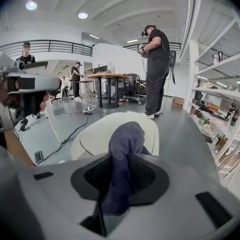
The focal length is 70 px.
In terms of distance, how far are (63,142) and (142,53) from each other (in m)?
1.658

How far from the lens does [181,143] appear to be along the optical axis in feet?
2.129

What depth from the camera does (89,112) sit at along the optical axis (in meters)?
1.398

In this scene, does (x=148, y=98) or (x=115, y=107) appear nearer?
(x=148, y=98)

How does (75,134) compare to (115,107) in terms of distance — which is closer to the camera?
(75,134)

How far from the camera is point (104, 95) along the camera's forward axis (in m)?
2.585

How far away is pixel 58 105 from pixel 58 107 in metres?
0.315

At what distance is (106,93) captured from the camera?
2.552 m

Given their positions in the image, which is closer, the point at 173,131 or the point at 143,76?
the point at 173,131

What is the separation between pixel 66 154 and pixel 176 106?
307.8 cm

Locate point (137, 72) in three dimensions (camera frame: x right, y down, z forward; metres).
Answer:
(0.882, -2.308, 2.976)

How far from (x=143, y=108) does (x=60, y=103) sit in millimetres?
2833

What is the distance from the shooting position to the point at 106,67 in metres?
3.348

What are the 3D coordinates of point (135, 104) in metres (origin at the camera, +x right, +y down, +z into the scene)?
(0.459, -0.472, 2.066)

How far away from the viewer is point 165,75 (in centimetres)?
82.0

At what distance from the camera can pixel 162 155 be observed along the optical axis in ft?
1.788

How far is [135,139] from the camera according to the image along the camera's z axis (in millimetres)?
119
